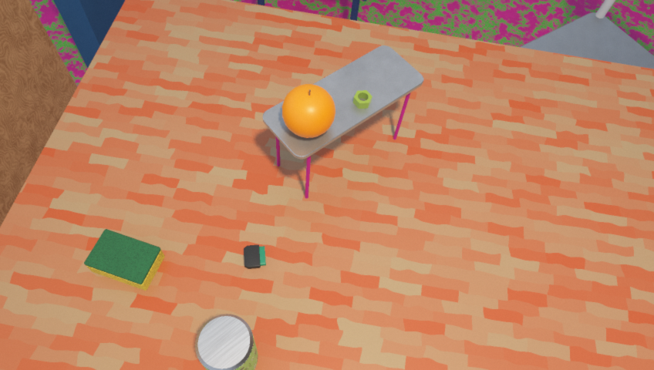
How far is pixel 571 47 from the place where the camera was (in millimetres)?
1590

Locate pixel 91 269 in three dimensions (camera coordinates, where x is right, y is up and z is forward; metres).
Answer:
(-0.365, -0.131, 0.767)

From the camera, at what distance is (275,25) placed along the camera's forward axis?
1082mm

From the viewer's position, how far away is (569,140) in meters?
0.974

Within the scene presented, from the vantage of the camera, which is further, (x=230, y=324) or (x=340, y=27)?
(x=340, y=27)

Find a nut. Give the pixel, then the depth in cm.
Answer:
(363, 95), 78.5 cm

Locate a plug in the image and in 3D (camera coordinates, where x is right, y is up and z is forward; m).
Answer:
(254, 257), at (-0.118, -0.117, 0.801)

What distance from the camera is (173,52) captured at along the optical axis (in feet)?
3.360

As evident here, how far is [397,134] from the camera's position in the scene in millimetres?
936

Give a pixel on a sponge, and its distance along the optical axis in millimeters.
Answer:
[125,259], 759 millimeters

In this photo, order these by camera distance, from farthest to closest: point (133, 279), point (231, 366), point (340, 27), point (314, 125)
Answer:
1. point (340, 27)
2. point (133, 279)
3. point (314, 125)
4. point (231, 366)

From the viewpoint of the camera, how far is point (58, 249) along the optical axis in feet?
2.614

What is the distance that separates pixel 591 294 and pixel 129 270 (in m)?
0.740

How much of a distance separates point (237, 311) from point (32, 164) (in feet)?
3.040

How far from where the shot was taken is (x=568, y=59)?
42.77 inches

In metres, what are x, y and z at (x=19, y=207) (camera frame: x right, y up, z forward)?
(-0.515, -0.038, 0.829)

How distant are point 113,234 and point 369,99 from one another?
1.492 feet

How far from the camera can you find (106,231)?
78.0 cm

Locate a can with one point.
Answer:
[226, 344]

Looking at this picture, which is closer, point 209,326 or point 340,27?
point 209,326

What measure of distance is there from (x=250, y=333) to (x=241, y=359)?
0.034m
